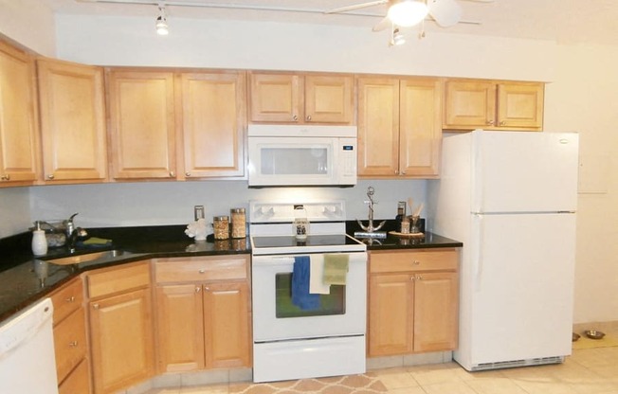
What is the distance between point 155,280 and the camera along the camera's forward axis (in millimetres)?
2441

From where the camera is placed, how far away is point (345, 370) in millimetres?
2639

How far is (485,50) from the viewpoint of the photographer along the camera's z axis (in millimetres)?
2928

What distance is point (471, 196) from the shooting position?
2.61 meters

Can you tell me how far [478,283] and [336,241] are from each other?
1046mm

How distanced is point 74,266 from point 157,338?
0.75 m

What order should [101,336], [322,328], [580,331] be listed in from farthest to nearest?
1. [580,331]
2. [322,328]
3. [101,336]

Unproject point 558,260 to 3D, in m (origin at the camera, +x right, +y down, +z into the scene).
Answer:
(1.83, 0.47, 2.70)

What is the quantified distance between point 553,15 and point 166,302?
3.33 meters

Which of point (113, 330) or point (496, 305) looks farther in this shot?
point (496, 305)

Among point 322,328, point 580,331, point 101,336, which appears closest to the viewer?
point 101,336

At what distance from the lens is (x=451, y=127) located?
2.95 m

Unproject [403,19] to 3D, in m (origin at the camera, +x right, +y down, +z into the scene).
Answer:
(0.37, -0.69, 1.44)

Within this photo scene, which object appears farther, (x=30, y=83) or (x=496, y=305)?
(x=496, y=305)

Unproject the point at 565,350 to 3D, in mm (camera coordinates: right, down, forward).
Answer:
(1921, 1154, 2760)

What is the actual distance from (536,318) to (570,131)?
174cm

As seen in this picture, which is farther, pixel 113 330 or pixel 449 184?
pixel 449 184

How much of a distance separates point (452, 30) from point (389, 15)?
5.47ft

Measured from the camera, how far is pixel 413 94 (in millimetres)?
2896

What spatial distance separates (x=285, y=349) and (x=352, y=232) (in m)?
1.11

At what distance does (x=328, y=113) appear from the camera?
279 cm

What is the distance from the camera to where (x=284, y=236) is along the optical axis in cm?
297

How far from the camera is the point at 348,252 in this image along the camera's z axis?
102 inches
